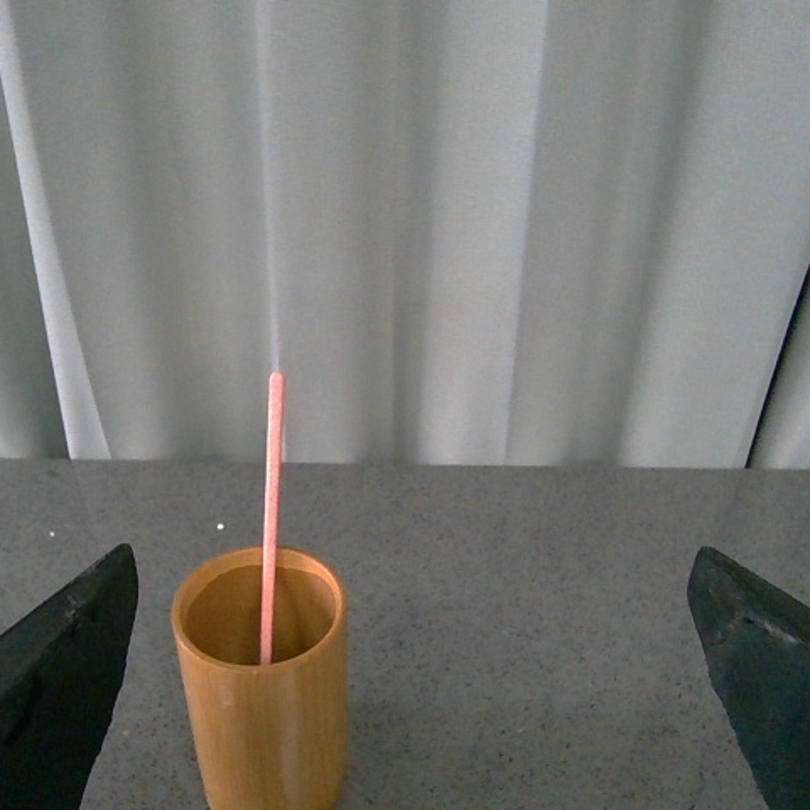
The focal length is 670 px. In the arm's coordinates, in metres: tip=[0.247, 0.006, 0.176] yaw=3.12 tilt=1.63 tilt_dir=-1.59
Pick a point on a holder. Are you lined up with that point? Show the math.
Holder: pixel (259, 692)
Going straight down, the gripper lands: below the picture
Offset right in the picture ≈ -0.051 m
Offset up in the picture ≈ 0.122 m
Picture right, in the arm's axes = (cos(yaw), sin(yaw)) = (cos(3.12), sin(3.12)) = (-1.000, 0.022)
Picture up, in the arm's axes = (-sin(yaw), cos(yaw)) = (-0.022, -1.000)
Move = offset right · picture right + offset up · picture up = -0.051 · (-1.000, 0.022) + 0.122 · (-0.022, -1.000) = (0.048, -0.123) m
New position = tip + move = (0.247, 0.006) + (0.048, -0.123) = (0.295, -0.117) m
Length of the move = √(0.048² + (-0.123)²) = 0.132 m
Lined up (within 0.02 m)? 0.132 ≥ 0.02, so no
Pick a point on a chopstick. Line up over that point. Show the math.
Chopstick: pixel (270, 505)
Going straight down, the gripper lands: below the picture
Offset right in the picture ≈ -0.050 m
Offset up in the picture ≈ 0.201 m
Picture right, in the arm's axes = (cos(yaw), sin(yaw)) = (cos(3.12), sin(3.12)) = (-1.000, 0.022)
Picture up, in the arm's axes = (-sin(yaw), cos(yaw)) = (-0.022, -1.000)
Move = offset right · picture right + offset up · picture up = -0.050 · (-1.000, 0.022) + 0.201 · (-0.022, -1.000) = (0.046, -0.202) m
New position = tip + move = (0.247, 0.006) + (0.046, -0.202) = (0.293, -0.196) m
Length of the move = √(0.046² + (-0.202)²) = 0.207 m
Lined up before moving (within 0.02 m)? 0.207 ≥ 0.02, so no
